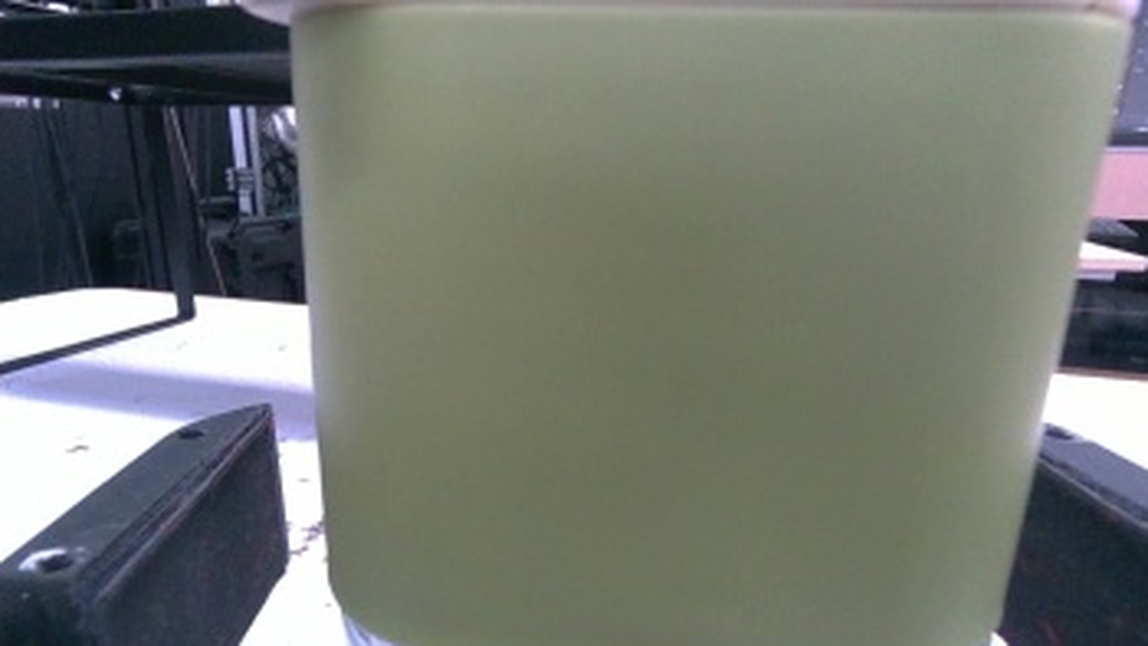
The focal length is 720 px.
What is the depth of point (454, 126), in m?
0.039
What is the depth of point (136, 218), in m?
1.893
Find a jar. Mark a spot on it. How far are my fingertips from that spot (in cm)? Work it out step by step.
Where the fingertips would meet: pixel (596, 433), depth ~ 11.2 cm
Jar: pixel (700, 329), depth ~ 4.1 cm
Ahead = object depth - fingertip depth = 4.1 - 11.2 = -7.1 cm
Right of the fingertips ~ 0.0 cm
Down from the fingertips ~ -1.0 cm
Distance = sqrt(ahead**2 + right**2 + down**2) = sqrt((-7.1)**2 + 0.0**2 + (-1.0)**2) = 7.2 cm
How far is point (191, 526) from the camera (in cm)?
6.7
